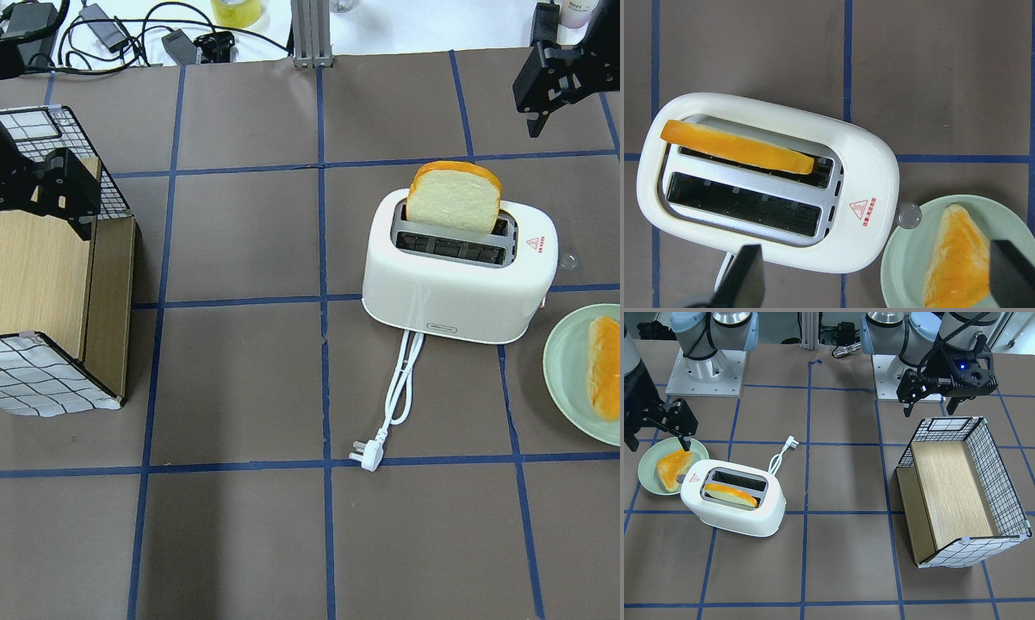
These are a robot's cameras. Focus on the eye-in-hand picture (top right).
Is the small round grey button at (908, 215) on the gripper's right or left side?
Confirmed: right.
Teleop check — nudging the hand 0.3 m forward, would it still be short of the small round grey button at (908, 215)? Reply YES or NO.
NO
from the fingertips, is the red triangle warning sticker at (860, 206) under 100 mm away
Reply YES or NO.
NO
